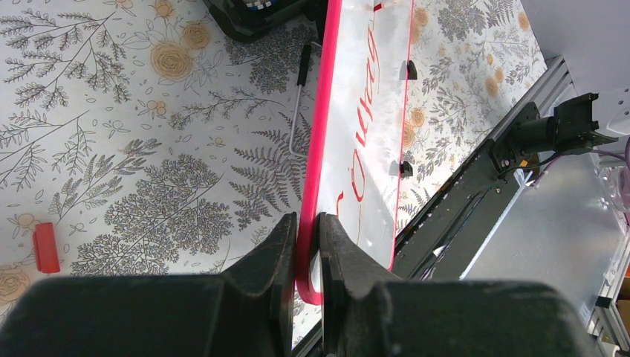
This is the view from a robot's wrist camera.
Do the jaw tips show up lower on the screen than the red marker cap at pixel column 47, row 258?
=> No.
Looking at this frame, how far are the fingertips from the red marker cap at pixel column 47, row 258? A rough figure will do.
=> Estimated at 10 in.
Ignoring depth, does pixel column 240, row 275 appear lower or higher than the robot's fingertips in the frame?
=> Pixel column 240, row 275 is lower in the frame.
